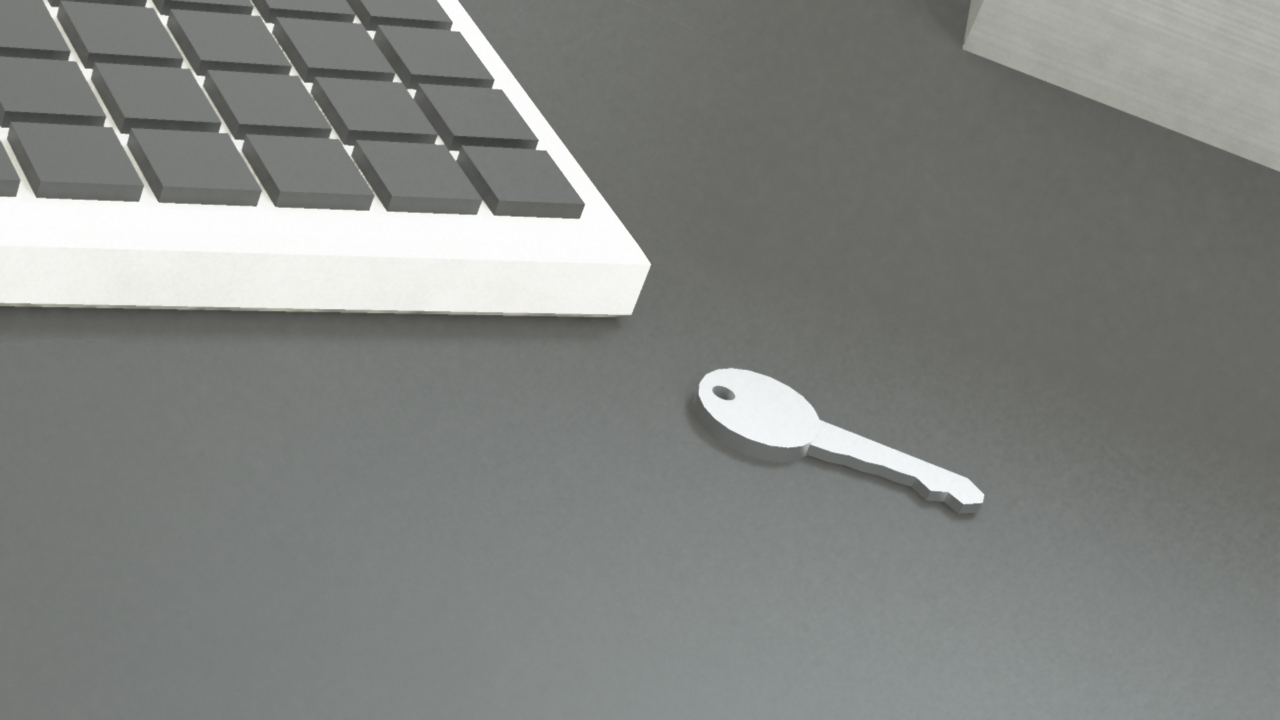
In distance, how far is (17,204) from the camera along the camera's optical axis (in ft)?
1.389

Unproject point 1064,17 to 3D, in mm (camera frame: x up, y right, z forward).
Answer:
(72, 89, 614)

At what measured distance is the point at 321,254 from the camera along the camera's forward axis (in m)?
0.443

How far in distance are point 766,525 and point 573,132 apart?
11.3 centimetres

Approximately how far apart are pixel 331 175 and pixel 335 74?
36 mm

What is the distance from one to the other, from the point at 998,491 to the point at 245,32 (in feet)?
0.475

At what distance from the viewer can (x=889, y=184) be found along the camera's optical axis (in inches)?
21.87

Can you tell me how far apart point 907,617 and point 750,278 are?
9.1 cm

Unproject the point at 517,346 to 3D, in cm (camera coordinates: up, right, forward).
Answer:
(0.2, -1.9, 46.3)

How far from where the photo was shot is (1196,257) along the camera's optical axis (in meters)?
0.574

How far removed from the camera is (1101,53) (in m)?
0.617

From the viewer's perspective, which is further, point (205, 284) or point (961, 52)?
point (961, 52)

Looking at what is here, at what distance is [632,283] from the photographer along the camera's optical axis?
47.5 cm

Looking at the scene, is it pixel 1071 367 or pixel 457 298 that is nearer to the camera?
pixel 457 298

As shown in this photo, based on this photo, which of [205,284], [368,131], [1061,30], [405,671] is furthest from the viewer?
[1061,30]

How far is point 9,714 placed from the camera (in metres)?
0.355

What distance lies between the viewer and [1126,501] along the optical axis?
0.486 metres
